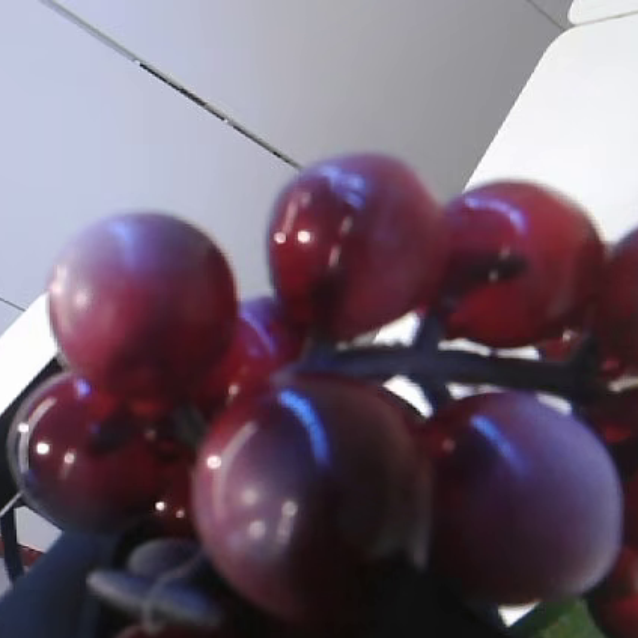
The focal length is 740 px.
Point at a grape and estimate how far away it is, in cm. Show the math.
Pixel: (527, 482)
Opposite edges: (518, 395), (530, 601)
Size in the image = √((530 − 518)² + (601 − 395)²) = 206 px
Physical size ≈ 2.2 cm
Depth = focal length × physical size / size in the image = 740 × 2.2 / 206 = 7.9 cm
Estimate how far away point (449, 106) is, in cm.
135.8
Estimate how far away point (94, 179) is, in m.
1.24
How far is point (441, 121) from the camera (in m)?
1.36
